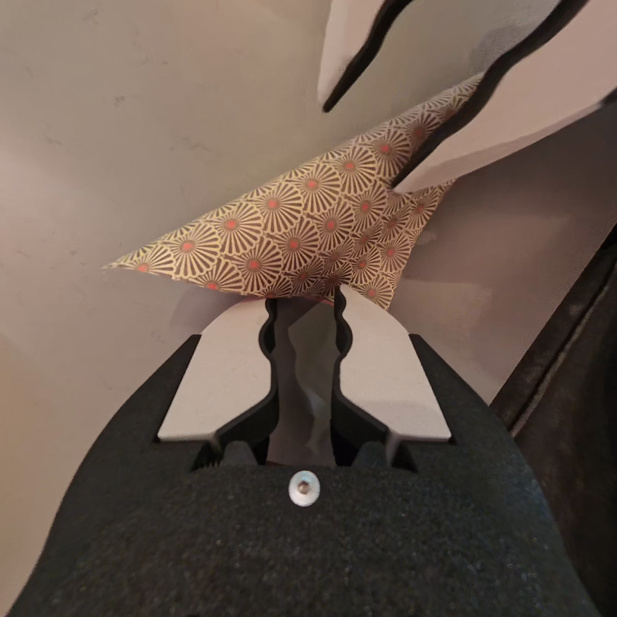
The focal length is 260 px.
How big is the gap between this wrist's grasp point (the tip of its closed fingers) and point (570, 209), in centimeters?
15.6

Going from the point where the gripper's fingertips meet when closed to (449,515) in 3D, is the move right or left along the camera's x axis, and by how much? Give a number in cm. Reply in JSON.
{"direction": "right", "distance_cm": 2.6}

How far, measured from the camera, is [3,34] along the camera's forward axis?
15.8 cm

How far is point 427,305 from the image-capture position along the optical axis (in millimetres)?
146

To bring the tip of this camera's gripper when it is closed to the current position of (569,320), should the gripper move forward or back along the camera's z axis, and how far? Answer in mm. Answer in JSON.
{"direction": "forward", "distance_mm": 39}

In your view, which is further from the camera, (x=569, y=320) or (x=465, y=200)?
(x=569, y=320)

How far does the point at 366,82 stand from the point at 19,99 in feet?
0.685

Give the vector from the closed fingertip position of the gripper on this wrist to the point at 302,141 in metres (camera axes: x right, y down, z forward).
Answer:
(-0.002, -0.088, 0.009)

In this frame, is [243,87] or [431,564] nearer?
[431,564]

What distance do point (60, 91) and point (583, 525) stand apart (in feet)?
1.397

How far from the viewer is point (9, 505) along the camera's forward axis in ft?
0.474

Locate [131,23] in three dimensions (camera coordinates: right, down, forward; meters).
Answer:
(-0.107, -0.172, 0.157)

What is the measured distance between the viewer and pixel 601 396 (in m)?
0.178

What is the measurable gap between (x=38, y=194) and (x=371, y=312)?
0.203 meters

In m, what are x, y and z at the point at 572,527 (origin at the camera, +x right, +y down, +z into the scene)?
(0.168, 0.139, 0.165)

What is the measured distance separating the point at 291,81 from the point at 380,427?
0.620ft

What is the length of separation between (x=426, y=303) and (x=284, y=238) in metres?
0.090

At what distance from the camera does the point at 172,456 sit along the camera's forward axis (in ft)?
0.189

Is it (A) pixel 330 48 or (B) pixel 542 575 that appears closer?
(B) pixel 542 575

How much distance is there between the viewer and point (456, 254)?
0.481 feet

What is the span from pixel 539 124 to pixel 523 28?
15.1cm

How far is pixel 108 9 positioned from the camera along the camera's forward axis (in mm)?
158

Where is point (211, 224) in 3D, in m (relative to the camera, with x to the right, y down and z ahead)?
(-0.038, -0.033, 0.102)

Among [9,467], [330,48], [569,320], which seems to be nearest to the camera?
[330,48]

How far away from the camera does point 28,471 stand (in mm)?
145

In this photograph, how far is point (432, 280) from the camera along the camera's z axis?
14.6 cm

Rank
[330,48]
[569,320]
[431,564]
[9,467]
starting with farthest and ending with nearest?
[569,320] > [9,467] > [330,48] > [431,564]
